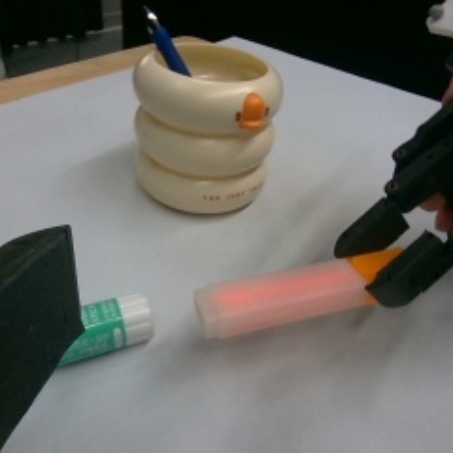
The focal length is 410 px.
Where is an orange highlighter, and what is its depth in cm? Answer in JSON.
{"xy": [244, 306], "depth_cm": 18.1}
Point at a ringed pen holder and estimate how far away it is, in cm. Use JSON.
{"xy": [204, 133], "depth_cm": 26.0}
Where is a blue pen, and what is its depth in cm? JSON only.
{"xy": [161, 36], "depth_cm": 27.2}
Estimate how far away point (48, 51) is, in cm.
221.3
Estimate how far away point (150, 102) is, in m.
0.258
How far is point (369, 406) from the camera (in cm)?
20.5
